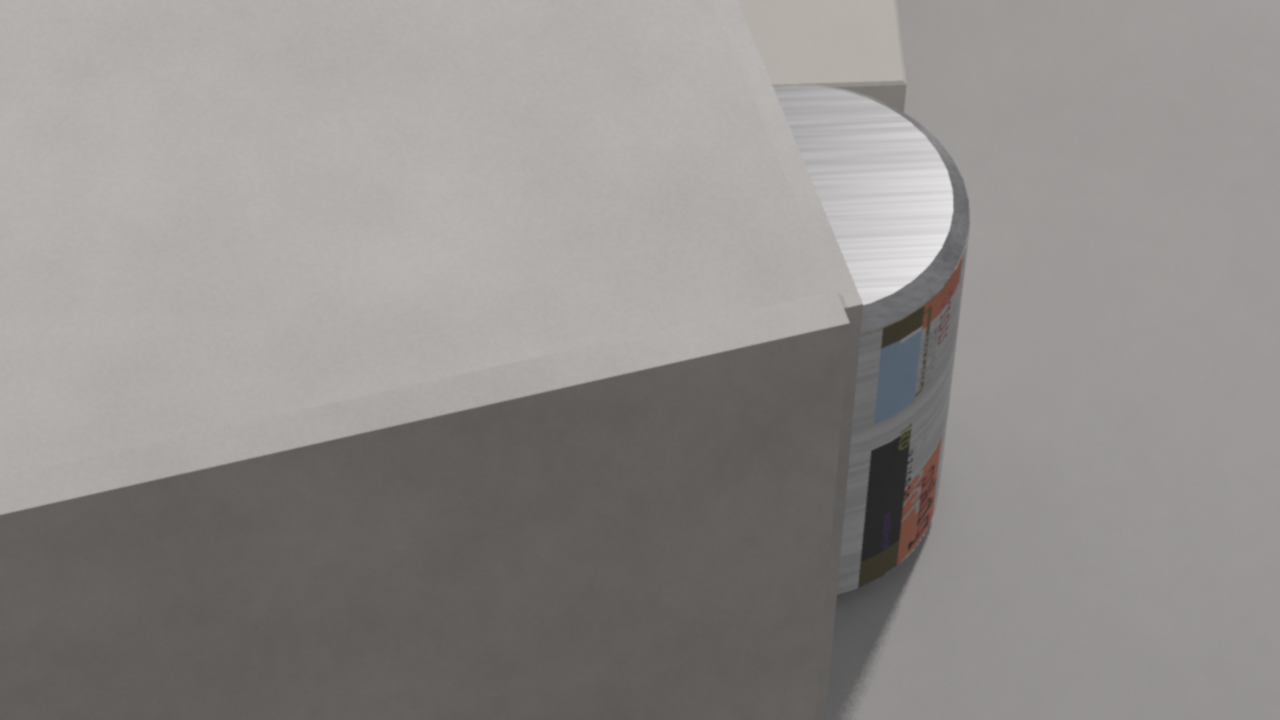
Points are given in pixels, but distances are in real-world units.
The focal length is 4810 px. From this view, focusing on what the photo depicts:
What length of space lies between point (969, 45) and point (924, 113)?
27 millimetres

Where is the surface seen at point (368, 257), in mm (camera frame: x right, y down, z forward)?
(-45, -17, 791)

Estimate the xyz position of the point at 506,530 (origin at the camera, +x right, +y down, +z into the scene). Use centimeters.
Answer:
(-2.2, 2.8, 80.1)

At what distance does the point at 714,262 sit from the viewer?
79.1 cm

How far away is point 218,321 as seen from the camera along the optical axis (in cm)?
78.2

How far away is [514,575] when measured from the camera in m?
0.812

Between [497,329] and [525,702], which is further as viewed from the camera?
[525,702]

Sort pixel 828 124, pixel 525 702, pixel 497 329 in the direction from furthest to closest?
pixel 828 124 → pixel 525 702 → pixel 497 329

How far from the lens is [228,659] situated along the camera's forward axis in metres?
0.806

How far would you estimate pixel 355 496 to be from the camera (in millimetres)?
781

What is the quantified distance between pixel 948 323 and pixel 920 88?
0.169m

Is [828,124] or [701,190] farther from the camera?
[828,124]

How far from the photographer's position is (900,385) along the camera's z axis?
1.086 meters

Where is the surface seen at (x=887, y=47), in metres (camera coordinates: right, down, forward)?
(0.063, -0.079, 1.224)

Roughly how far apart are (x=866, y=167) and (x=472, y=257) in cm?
30.6

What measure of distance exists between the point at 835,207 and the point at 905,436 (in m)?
0.061

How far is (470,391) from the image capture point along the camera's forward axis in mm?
774

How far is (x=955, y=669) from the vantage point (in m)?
1.135

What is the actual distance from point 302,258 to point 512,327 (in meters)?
0.037

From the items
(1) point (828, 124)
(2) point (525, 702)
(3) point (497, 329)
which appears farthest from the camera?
(1) point (828, 124)

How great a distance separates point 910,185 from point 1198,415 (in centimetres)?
13.7

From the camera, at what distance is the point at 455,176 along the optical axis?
802mm
